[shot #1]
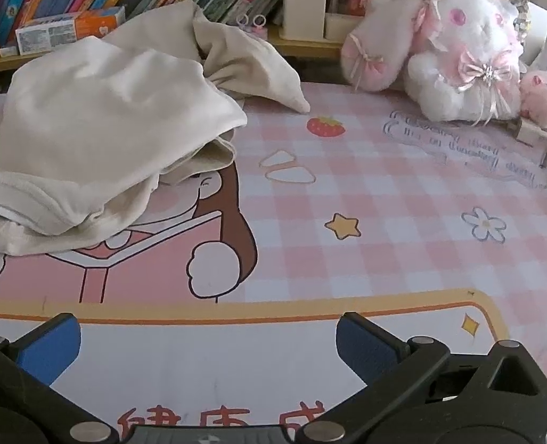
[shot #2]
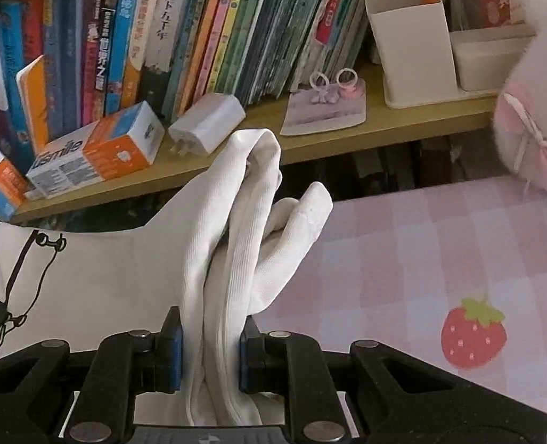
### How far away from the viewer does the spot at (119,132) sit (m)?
Approx. 0.323 metres

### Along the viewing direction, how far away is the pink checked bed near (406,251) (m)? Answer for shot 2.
Approx. 0.242 metres

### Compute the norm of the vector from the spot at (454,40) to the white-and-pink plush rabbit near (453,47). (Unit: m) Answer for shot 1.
Approx. 0.008 metres

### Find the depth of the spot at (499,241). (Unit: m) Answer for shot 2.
Approx. 0.219 metres

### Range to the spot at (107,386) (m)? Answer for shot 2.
Approx. 0.066 metres

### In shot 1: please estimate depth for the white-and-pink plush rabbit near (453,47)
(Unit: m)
Approx. 0.371 metres

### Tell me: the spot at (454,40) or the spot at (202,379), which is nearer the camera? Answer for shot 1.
The spot at (202,379)

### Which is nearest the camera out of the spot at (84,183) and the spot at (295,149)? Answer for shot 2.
The spot at (295,149)

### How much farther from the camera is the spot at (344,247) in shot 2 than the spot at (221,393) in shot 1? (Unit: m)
0.078 metres

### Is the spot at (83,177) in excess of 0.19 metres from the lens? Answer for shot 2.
Yes

